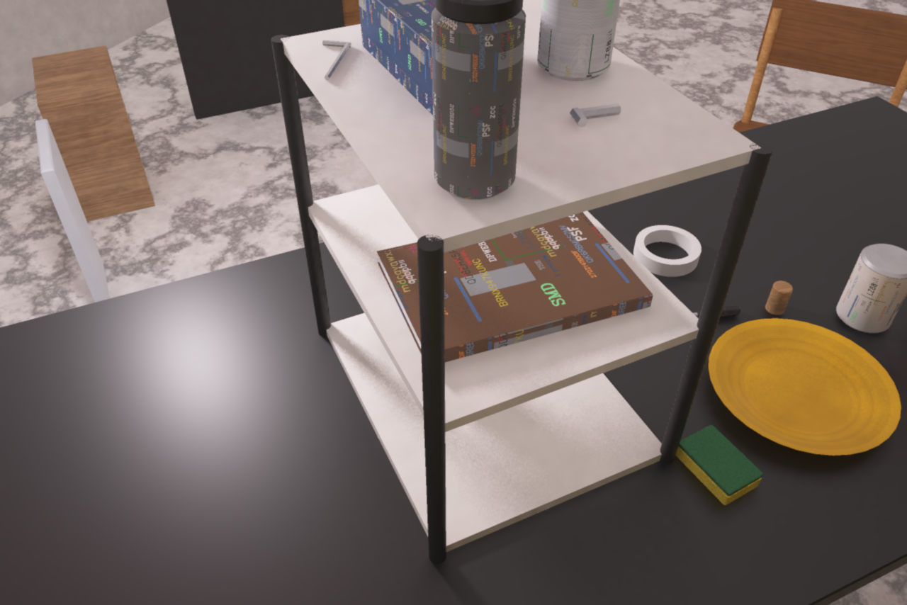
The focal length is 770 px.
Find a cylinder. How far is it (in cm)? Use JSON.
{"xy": [779, 297], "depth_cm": 110.9}
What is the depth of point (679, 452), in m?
0.934
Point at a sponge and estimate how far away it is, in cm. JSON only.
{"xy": [718, 464], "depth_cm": 90.5}
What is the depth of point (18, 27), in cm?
342.9
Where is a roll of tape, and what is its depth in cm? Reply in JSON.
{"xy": [670, 237], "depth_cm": 125.2}
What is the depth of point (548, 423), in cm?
96.5
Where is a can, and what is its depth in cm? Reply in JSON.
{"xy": [874, 289], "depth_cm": 105.3}
